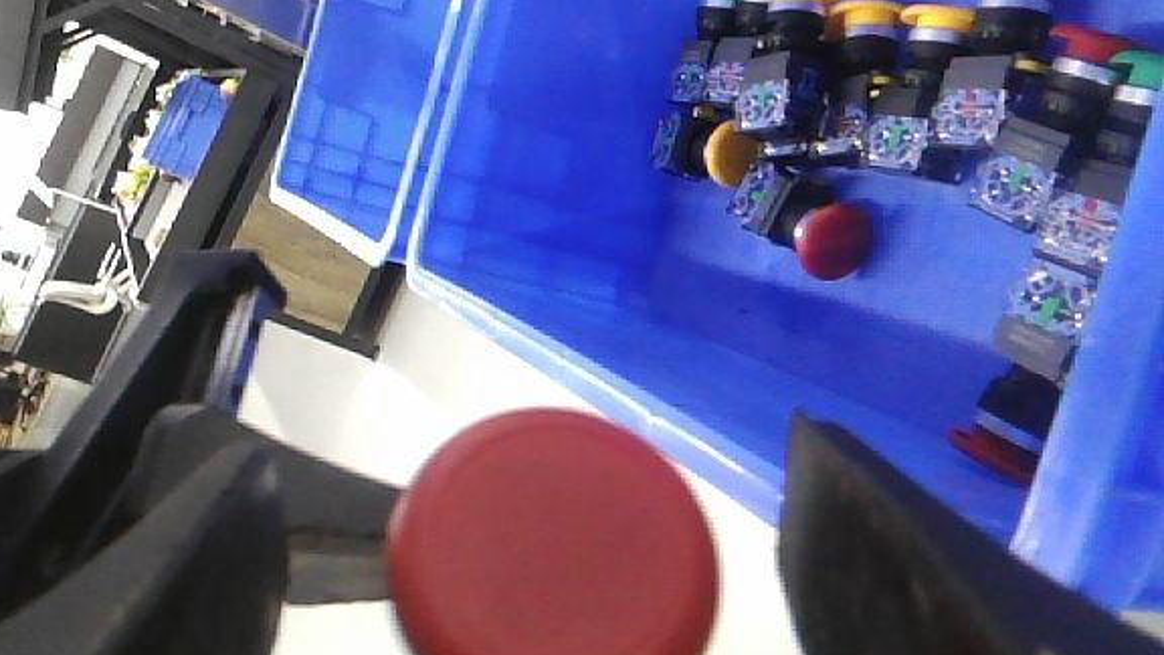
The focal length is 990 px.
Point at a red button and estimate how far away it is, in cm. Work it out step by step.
Position in the image: (554, 579)
Edges: (415, 647), (695, 502)
Size in pixels = sqrt((695 - 415)**2 + (647 - 502)**2) = 315 px
Actual size ~ 3.4 cm
Distance from the camera = focal length * actual size / size in pixels = 990 * 3.4 / 315 = 10.7 cm
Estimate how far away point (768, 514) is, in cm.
27.6
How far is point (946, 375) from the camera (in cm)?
42.1
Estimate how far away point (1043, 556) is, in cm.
20.5
